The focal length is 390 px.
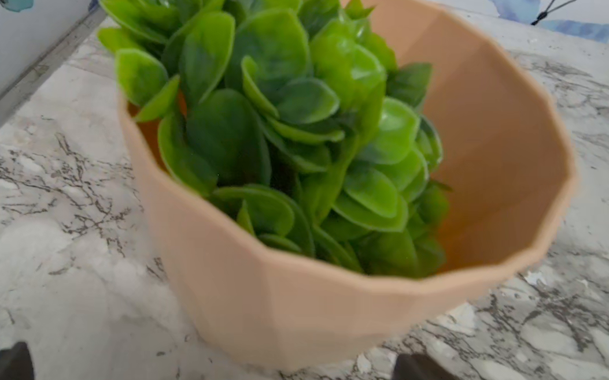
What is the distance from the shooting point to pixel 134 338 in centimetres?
17.8

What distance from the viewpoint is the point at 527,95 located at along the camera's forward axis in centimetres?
14.5

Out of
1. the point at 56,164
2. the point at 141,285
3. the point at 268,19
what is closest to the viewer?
the point at 268,19

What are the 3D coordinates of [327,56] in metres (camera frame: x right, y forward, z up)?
(0.005, 0.110, 0.035)

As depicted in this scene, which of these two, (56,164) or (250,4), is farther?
(56,164)

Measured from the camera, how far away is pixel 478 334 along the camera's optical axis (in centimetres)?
23.2

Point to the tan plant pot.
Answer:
(312, 312)

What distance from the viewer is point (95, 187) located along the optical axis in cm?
21.5

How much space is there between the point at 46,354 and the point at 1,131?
146 mm

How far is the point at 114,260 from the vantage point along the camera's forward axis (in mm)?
194

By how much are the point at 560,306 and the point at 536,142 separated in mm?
150

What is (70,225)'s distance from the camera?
0.20 meters

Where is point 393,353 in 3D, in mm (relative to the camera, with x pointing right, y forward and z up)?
(39, 213, -73)

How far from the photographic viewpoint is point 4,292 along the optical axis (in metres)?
0.17

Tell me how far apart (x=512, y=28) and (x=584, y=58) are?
0.07 meters

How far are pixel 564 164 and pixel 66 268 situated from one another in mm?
206

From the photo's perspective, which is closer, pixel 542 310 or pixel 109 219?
pixel 109 219

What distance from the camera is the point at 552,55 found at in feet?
1.42
